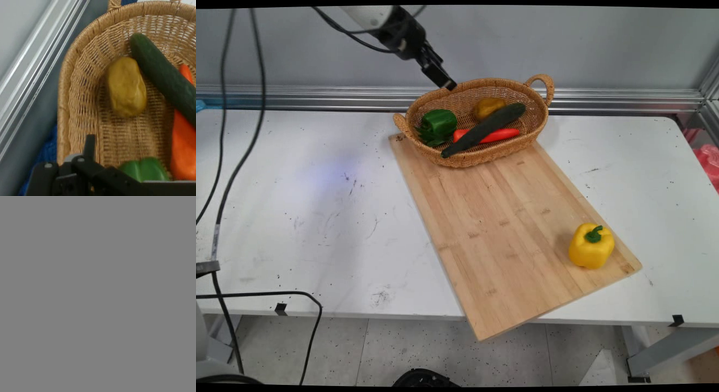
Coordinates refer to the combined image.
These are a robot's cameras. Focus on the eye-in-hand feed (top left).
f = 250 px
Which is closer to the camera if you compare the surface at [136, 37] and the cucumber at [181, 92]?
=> cucumber at [181, 92]
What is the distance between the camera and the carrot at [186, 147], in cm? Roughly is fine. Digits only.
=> 32
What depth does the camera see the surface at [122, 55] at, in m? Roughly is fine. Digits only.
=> 0.41
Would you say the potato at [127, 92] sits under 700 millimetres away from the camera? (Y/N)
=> Y.
